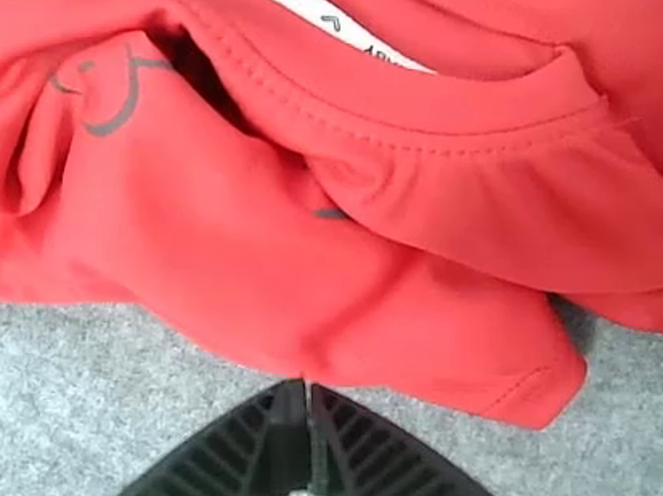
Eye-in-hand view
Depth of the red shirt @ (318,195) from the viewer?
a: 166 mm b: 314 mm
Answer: a
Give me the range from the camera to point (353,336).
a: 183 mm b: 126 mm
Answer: a
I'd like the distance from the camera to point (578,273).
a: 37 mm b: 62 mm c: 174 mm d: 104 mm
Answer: c
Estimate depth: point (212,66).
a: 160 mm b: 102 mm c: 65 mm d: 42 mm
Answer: a
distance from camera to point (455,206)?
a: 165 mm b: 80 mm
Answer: a
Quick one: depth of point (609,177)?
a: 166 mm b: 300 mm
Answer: a
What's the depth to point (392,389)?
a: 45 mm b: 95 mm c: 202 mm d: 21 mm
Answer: c
